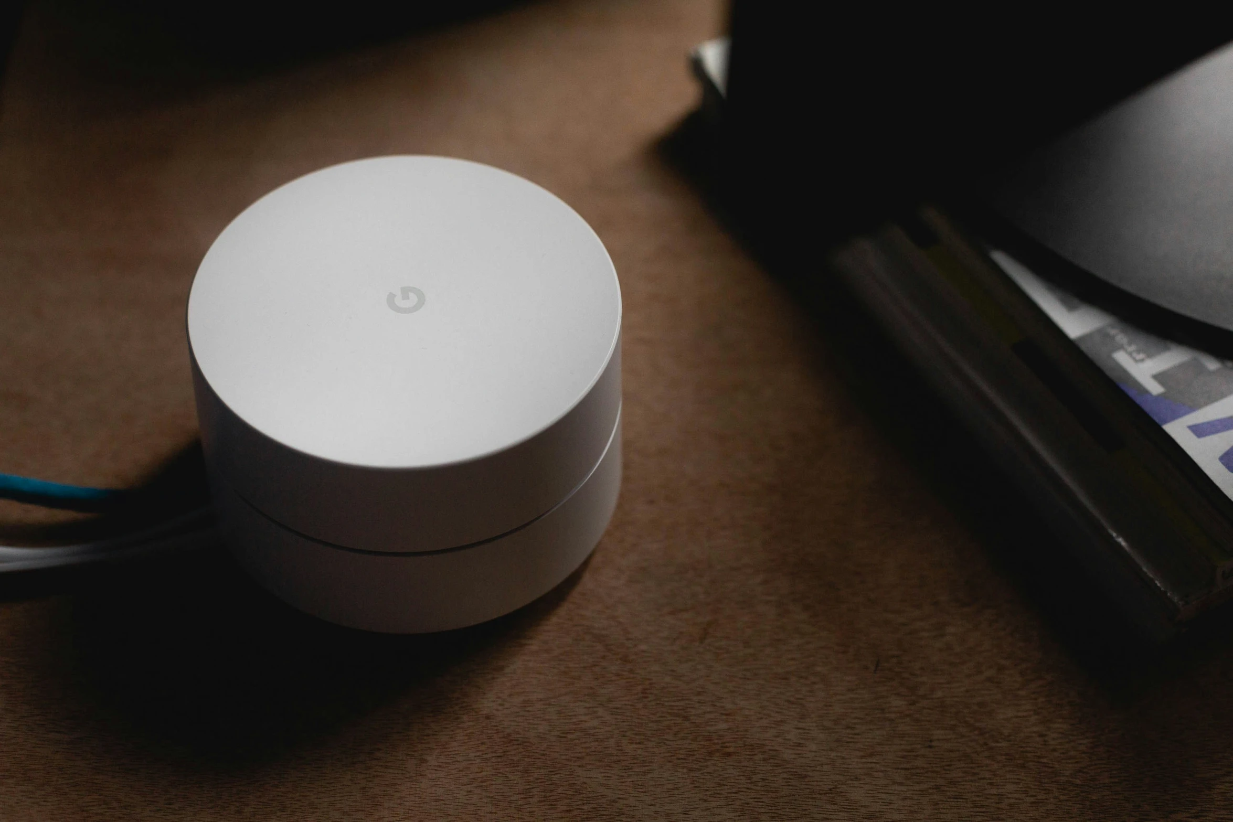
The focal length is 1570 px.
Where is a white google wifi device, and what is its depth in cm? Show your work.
Pixel: (410, 390)
Edge pixels: (384, 157), (432, 630)
Apparent size = sqrt((432 - 384)^2 + (630 - 157)^2) = 475 px
True size ≈ 11.7 cm
Depth = focal length * true size / apparent size = 1570 * 11.7 / 475 = 38.7 cm
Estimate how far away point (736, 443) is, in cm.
47.6
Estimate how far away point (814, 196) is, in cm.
52.0
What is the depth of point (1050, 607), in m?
0.442
